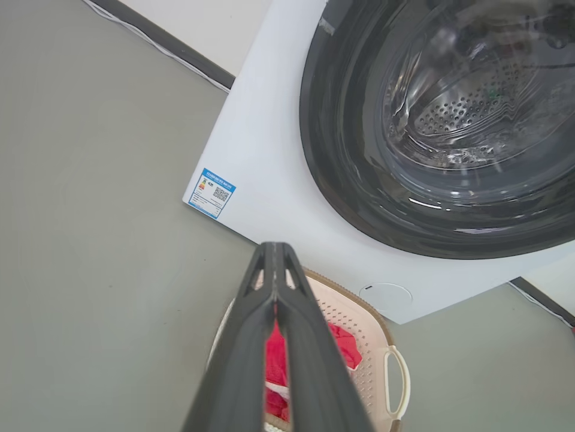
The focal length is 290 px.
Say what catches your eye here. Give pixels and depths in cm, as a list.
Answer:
- basket [371,354]: 53.5 cm

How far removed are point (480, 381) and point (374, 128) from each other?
77.9 centimetres

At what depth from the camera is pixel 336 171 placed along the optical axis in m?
0.461

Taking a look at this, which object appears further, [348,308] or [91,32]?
[91,32]

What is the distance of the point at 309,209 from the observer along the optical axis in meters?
0.545

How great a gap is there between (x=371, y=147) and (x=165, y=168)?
460 millimetres

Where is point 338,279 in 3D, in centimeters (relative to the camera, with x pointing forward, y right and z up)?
(66.7, 11.3, -14.2)

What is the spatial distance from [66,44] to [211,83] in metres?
0.406

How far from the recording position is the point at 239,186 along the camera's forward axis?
54.7 cm

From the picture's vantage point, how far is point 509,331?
3.243 ft

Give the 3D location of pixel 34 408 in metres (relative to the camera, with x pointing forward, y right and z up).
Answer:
(0.345, -0.317, -0.243)

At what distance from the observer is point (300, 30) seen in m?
0.351

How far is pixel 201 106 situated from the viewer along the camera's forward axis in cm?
85.3

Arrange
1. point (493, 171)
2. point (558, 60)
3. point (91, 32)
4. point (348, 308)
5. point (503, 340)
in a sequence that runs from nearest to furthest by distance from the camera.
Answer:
1. point (558, 60)
2. point (493, 171)
3. point (348, 308)
4. point (91, 32)
5. point (503, 340)

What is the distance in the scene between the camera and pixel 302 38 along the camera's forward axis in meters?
0.355

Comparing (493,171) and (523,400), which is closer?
(493,171)

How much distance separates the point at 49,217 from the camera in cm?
47.6

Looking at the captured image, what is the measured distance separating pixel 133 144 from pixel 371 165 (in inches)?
20.69
